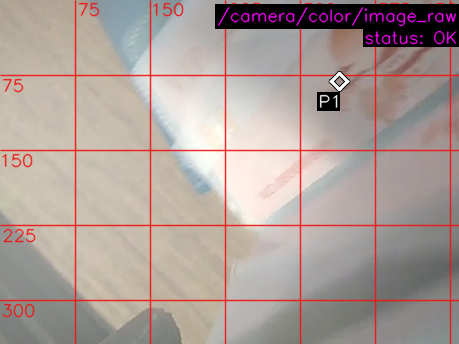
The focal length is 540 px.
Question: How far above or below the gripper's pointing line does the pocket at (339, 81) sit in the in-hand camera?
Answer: Up: 34 millimeters.

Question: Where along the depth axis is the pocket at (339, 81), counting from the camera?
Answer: ~120 millimeters.

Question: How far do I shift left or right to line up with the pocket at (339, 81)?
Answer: Right: 4 millimeters.

